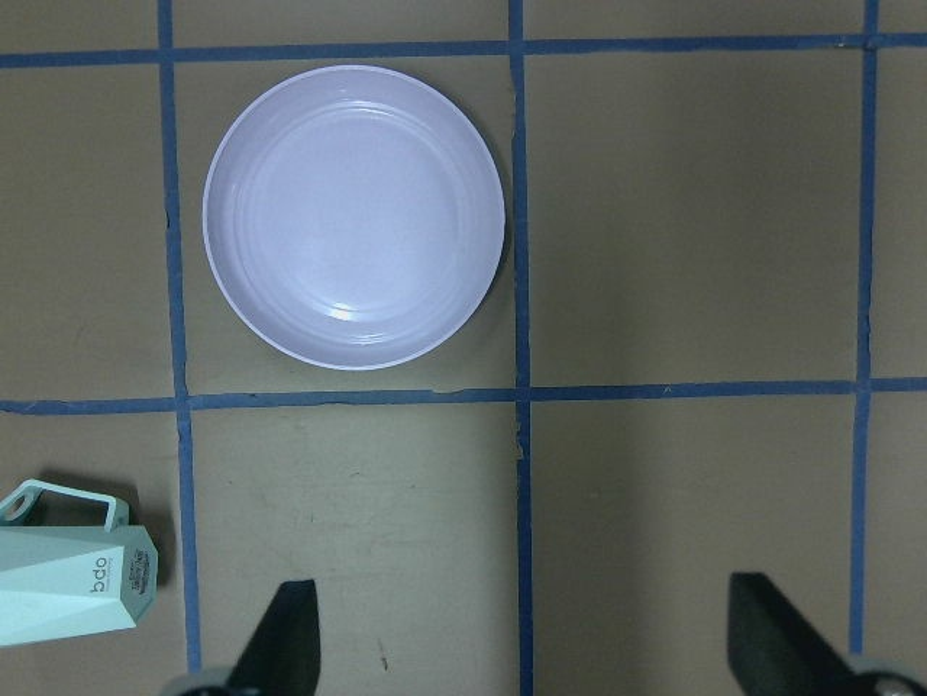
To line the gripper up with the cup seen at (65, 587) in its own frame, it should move 10.5 in left and 4.7 in down.
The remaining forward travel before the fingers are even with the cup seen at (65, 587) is 9.6 in.
